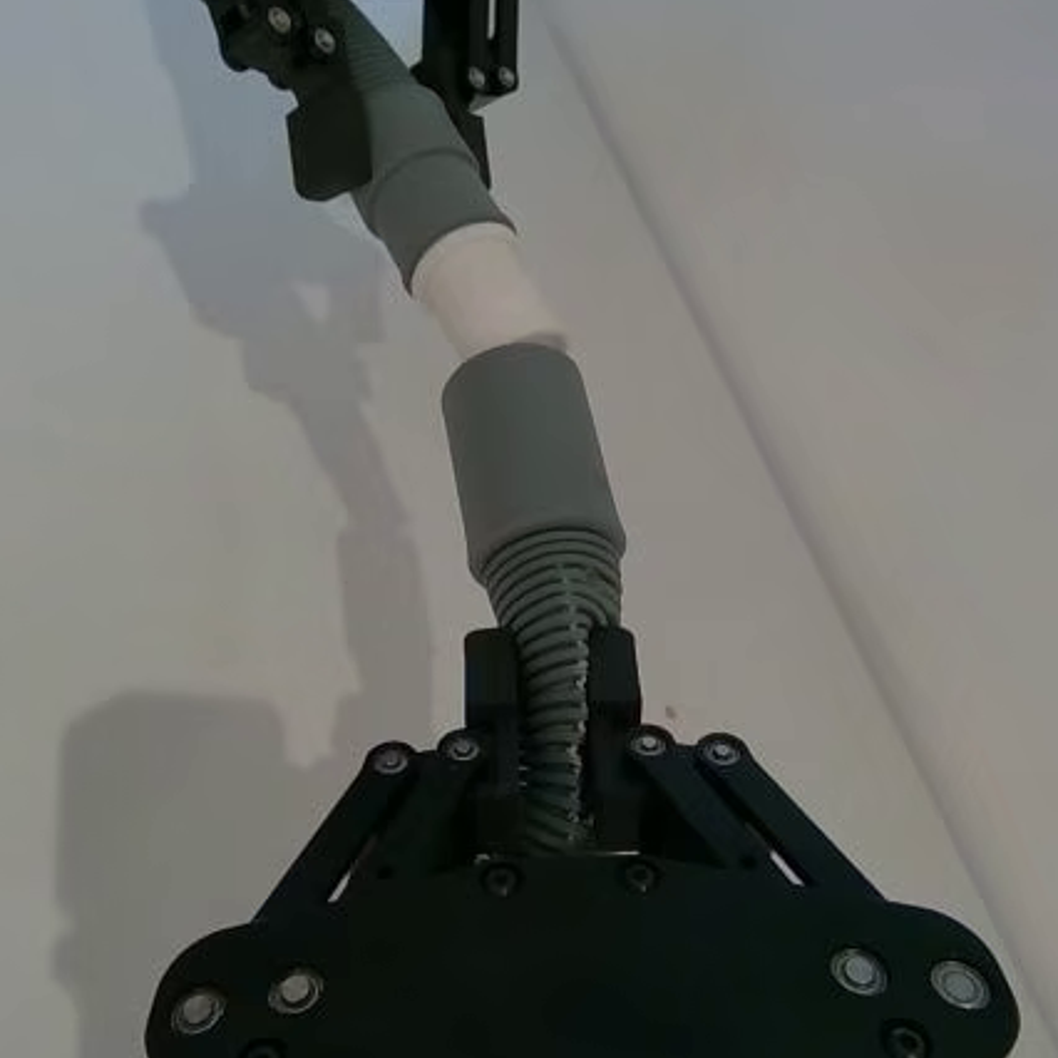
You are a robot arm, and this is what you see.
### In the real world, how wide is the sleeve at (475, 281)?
2 centimeters

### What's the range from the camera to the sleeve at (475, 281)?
19 centimeters

